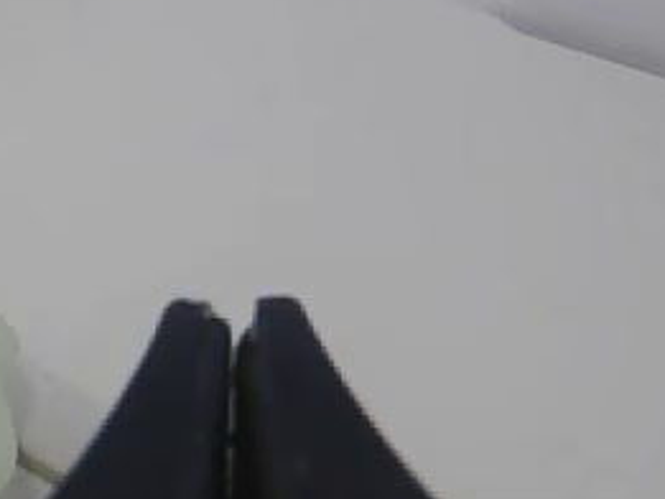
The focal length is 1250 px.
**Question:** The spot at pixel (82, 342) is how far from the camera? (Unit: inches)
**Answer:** Estimated at 21.2 inches.

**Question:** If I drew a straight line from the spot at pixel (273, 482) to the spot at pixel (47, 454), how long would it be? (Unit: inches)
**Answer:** I'd say 16.1 inches.

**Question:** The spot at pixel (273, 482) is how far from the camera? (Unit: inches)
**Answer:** It's about 3.5 inches away.

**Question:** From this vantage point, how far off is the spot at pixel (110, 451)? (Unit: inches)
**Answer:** The camera is 3.6 inches from the spot at pixel (110, 451).

